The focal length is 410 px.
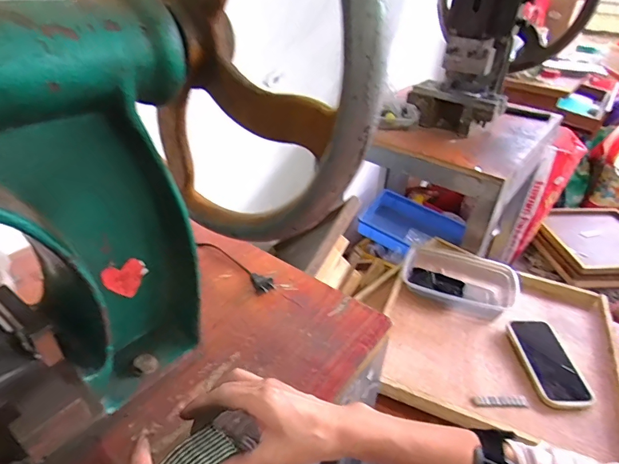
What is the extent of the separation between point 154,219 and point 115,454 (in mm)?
218

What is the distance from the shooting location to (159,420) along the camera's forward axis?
1.306ft

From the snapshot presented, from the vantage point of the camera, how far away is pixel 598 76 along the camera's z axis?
1810 mm

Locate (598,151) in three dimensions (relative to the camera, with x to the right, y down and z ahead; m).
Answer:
(1.449, -0.406, 2.052)

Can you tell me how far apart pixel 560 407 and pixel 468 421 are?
0.15m

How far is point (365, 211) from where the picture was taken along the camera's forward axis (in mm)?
1526

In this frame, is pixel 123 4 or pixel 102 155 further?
pixel 102 155

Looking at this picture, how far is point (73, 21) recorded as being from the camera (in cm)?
27.1

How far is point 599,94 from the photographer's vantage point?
5.980ft

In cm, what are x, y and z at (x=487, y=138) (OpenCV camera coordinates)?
(47.1, -24.7, 108.1)

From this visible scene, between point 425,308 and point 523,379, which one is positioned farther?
point 425,308

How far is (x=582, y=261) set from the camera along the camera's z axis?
1477 mm

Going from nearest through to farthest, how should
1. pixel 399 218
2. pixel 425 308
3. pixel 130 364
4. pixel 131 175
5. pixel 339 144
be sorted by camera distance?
pixel 339 144 → pixel 131 175 → pixel 130 364 → pixel 425 308 → pixel 399 218

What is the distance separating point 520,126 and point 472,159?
1.077 feet

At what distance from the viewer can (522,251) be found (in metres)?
1.58

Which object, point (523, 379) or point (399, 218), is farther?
point (399, 218)

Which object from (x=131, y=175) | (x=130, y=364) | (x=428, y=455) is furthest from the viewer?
(x=130, y=364)

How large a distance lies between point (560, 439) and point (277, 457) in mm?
492

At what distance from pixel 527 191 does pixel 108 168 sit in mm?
1358

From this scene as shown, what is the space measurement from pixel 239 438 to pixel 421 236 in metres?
1.15

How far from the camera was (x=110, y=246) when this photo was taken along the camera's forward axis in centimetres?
38.2

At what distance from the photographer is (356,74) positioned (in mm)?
264

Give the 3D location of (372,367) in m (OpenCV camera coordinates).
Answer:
(0.082, 0.177, 0.533)
